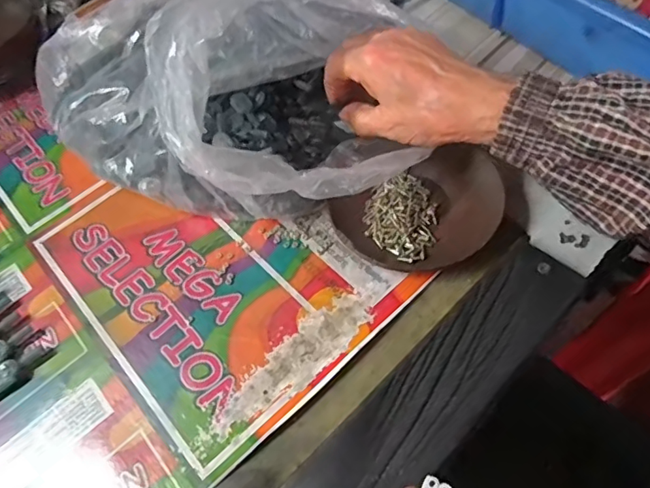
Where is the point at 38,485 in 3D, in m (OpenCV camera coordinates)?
(-0.154, 0.129, 0.289)

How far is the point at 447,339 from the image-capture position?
0.987 feet

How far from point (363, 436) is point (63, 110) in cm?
32.7

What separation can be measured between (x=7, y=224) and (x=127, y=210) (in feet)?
0.303

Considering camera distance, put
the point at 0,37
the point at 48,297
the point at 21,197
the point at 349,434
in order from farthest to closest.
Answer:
the point at 0,37 > the point at 21,197 > the point at 48,297 > the point at 349,434

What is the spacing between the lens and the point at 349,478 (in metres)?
0.268

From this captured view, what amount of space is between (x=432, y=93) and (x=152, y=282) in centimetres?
21.9

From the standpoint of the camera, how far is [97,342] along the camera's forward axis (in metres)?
0.333

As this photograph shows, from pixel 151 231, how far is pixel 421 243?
0.626 feet

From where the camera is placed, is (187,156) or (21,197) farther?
(21,197)

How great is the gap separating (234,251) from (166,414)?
112mm

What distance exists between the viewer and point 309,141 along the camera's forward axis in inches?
15.37

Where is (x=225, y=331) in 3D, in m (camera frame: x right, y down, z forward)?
(-0.062, 0.054, 0.328)

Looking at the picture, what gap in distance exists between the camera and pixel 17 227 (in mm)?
389

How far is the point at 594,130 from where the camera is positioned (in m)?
0.276

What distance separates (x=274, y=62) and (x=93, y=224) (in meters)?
0.179

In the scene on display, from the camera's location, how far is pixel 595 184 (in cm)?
29.5

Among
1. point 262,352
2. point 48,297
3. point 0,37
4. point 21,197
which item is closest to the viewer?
point 262,352

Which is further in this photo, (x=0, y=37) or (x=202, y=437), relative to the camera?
(x=0, y=37)

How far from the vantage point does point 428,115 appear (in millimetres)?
316

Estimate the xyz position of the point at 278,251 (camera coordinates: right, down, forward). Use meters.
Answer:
(-0.031, 0.005, 0.356)

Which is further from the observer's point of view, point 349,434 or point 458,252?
point 458,252

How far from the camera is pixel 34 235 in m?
0.383
